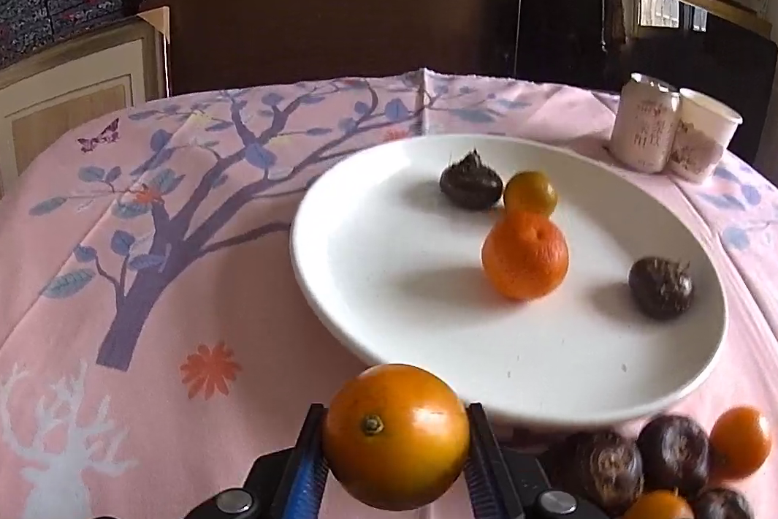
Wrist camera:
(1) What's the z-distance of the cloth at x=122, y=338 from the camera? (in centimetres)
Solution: 21.7cm or so.
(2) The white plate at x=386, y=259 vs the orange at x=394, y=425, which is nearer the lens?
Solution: The orange is closest.
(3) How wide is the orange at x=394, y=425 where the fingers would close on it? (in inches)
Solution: Probably around 1.4in.
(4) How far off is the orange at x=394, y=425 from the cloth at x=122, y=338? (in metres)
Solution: 0.193m or so.
